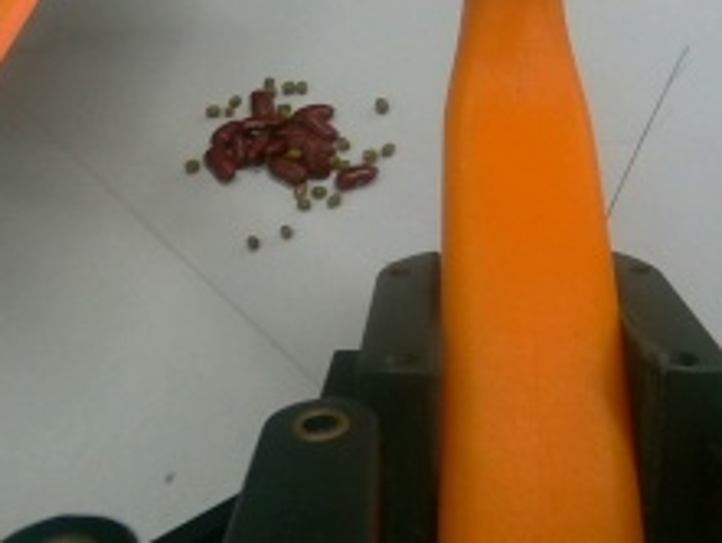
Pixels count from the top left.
Q1. The point at 217,53 and the point at 40,446: which of them is farther from the lens?
1) the point at 217,53
2) the point at 40,446
A1. 1) the point at 217,53

Q2. Quick check: how far is the point at 194,384 from the point at 145,233?
1) 62mm
2) 274mm
3) 131mm
A2. 1) 62mm

Q3. Measured from the camera, is the point at 194,384 farther than the point at 145,233?
1) No
2) Yes
A3. 1) No

Q4. Guess how far the point at 592,263 is from the lens.
1) 202mm
2) 60mm
3) 89mm
4) 134mm
A4. 3) 89mm

